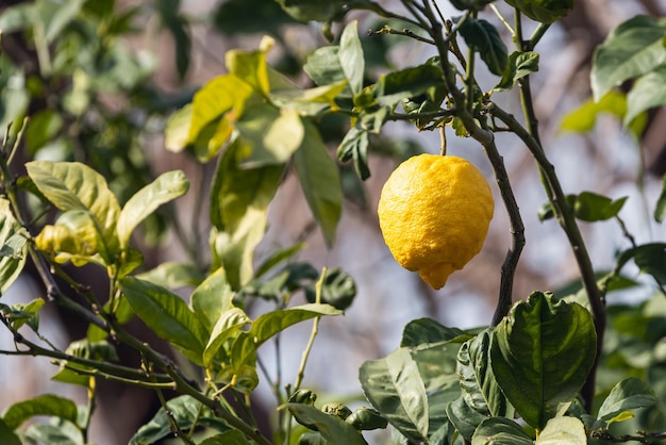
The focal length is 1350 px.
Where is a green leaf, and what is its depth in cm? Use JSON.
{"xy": [543, 356], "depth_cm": 86.3}
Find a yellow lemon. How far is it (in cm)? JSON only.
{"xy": [435, 215], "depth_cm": 88.9}
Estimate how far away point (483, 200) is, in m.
0.897
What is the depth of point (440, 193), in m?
0.888
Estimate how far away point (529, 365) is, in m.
0.862
